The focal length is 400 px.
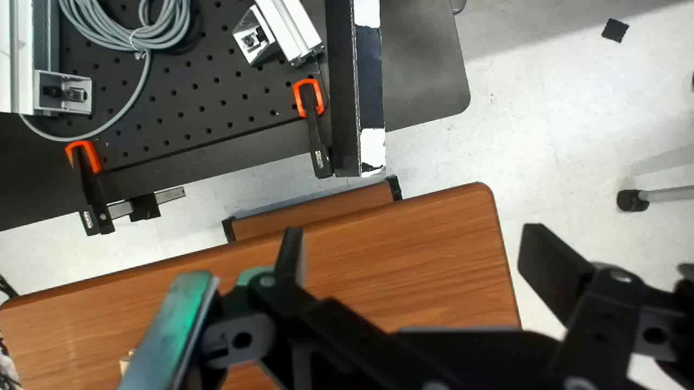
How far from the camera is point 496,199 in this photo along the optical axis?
4.059ft

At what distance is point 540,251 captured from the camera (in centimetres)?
14.5

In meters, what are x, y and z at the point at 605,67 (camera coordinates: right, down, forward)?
(0.751, -0.376, 1.163)

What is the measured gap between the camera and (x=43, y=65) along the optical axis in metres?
0.448

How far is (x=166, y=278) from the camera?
18.31 inches

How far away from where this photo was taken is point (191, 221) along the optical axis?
1280 mm

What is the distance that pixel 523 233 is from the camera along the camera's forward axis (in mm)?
160

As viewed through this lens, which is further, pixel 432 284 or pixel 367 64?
pixel 432 284

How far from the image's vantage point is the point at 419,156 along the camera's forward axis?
122.3 cm

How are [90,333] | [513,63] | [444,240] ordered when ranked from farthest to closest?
1. [513,63]
2. [90,333]
3. [444,240]

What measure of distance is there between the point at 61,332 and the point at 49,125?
0.819 feet

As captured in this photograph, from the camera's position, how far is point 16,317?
479 millimetres

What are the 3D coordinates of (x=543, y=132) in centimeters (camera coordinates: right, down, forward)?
(58.7, -19.3, 119.9)

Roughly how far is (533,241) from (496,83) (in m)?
1.150

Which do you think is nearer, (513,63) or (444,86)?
(444,86)

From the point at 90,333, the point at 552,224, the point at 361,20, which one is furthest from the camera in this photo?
the point at 552,224

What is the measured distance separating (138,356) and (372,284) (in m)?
0.385

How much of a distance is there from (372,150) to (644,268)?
4.100 feet

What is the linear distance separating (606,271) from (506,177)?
1181mm

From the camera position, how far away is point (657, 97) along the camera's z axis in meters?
1.172

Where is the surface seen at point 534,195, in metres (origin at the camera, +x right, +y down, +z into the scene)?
(0.576, -0.004, 1.232)

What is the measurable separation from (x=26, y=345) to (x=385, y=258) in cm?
44.7
